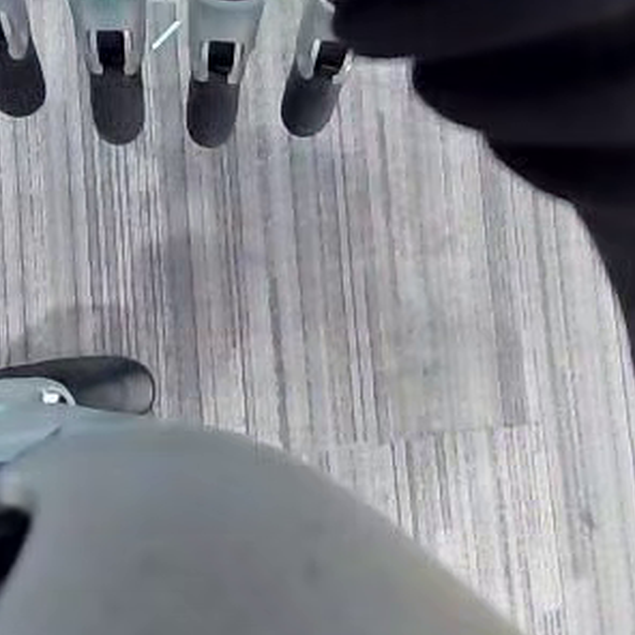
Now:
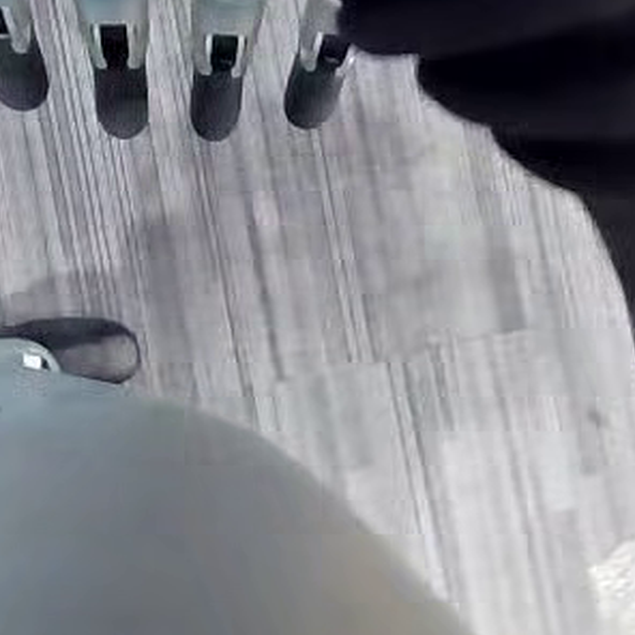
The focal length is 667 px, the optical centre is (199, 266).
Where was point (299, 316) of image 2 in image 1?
[312, 391]
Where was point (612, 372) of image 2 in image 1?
[607, 476]
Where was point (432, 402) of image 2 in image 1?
[432, 489]
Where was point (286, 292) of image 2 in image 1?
[301, 367]
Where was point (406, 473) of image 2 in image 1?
hidden
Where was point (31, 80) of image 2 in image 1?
on the gripper
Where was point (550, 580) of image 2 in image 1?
out of view
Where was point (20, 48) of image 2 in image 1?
on the gripper
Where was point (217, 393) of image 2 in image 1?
hidden
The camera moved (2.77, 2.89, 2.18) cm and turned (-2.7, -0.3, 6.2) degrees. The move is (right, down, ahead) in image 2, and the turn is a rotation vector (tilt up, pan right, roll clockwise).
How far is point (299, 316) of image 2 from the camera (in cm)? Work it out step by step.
Same point in image 1: (312, 391)
Lens distortion: small
Without the rotation = (312, 391) rotated by (2.7, 0.3, -6.2) degrees = (326, 346)
Disparity in y = 346 - 316 = 30 px
Pixels from centre = 346 - 266 = 80 px
Depth = (focal length * move down - pixels from centre * move ahead) / disparity = (667 * 2.89 - 80 * 2.18) / 30 = (1927.63 - 174.4) / 30 = 1753.23 / 30 = 58.4 cm
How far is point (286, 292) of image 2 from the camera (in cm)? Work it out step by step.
Same point in image 1: (301, 367)
Lens distortion: small
Without the rotation = (301, 367) rotated by (2.7, 0.3, -6.2) degrees = (313, 323)
Disparity in y = 323 - 292 = 31 px
Pixels from centre = 323 - 266 = 57 px
Depth = (focal length * move down - pixels from centre * move ahead) / disparity = (667 * 2.89 - 57 * 2.18) / 31 = (1927.63 - 124.26) / 31 = 1803.37 / 31 = 58.2 cm
